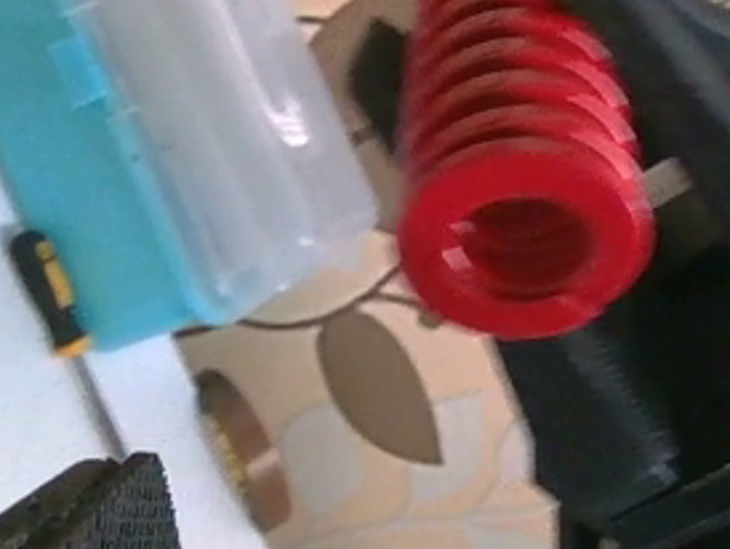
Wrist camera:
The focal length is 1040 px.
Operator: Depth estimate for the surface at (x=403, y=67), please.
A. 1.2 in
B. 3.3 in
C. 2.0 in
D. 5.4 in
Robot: D.
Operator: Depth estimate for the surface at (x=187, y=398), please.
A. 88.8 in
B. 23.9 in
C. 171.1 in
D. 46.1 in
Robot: B.
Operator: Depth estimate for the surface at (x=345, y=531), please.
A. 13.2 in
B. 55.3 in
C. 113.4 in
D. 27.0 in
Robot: D.
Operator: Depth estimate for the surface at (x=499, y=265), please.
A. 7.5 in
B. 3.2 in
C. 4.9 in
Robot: C.
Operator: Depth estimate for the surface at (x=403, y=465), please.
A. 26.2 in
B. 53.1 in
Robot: A.
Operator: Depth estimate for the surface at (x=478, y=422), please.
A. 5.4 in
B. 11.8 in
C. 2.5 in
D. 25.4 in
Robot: D.
